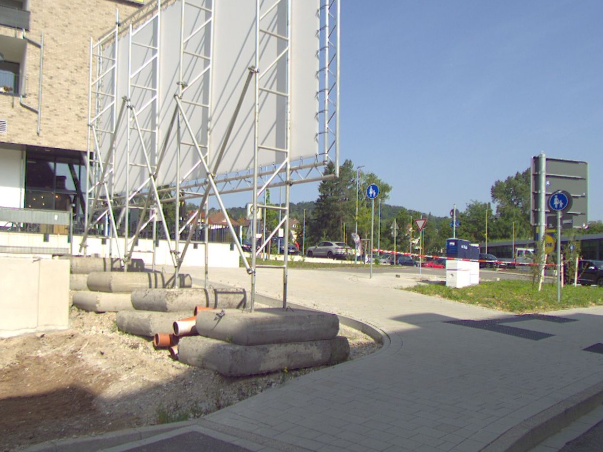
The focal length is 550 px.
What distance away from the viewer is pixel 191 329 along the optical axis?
22.1ft

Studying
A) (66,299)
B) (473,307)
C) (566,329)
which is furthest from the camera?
(473,307)

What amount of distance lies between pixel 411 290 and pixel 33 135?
20.0m

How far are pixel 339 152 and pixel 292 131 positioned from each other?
0.87 meters

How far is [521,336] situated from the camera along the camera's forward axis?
8.90 meters

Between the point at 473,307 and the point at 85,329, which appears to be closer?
the point at 85,329

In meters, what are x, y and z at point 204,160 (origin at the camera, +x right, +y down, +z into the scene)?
(-1.29, -0.84, 7.26)

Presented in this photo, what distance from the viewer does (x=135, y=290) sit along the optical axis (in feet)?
25.1

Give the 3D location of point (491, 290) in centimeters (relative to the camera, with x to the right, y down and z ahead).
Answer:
(482, 161, 1508)

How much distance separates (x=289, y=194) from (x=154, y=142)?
11.6ft

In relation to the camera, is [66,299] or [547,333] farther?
[547,333]

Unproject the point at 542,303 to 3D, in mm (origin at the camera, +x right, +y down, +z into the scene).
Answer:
(5361, 1695, 13322)

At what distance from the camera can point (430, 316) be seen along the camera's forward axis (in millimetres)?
10281

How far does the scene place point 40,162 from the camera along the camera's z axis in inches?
1202

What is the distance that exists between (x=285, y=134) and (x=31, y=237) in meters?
18.4

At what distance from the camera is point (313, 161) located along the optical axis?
6.89 metres

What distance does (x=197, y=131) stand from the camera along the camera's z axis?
8.61 meters

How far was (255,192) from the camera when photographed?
6.58 meters

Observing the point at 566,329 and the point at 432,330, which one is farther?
the point at 566,329

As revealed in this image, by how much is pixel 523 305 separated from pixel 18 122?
22594 mm

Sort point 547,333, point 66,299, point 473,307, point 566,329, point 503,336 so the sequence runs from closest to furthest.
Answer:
point 66,299 < point 503,336 < point 547,333 < point 566,329 < point 473,307

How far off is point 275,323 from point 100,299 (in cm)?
327

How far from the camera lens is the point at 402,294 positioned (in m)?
12.7
